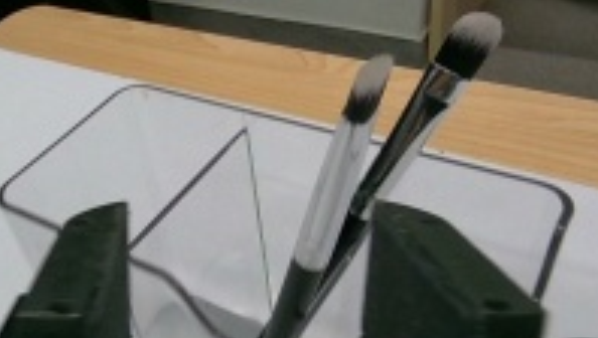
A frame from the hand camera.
Which is nearer to the camera, would you say: the spot at pixel (x=137, y=279) or the spot at pixel (x=520, y=13)? Use a full sentence.

Between the spot at pixel (x=137, y=279) and the spot at pixel (x=520, y=13), the lens is nearest to the spot at pixel (x=137, y=279).

For this photo, is the spot at pixel (x=354, y=40) or the spot at pixel (x=391, y=236) closer to the camera? Use a full sentence.

Depth-wise, of the spot at pixel (x=354, y=40) and the spot at pixel (x=391, y=236), the nearer is the spot at pixel (x=391, y=236).

Distance between the spot at pixel (x=267, y=37) and the spot at pixel (x=164, y=255) please
[feet] Use a full sentence.

A straight line from the spot at pixel (x=267, y=37) to the spot at pixel (x=164, y=255) would be 4.7ft long.

If you measured straight from the spot at pixel (x=137, y=279) to the spot at pixel (x=520, y=13) with a ruler, what would you get? [feet] Use a full sentence.

The spot at pixel (x=137, y=279) and the spot at pixel (x=520, y=13) are 5.5ft apart.

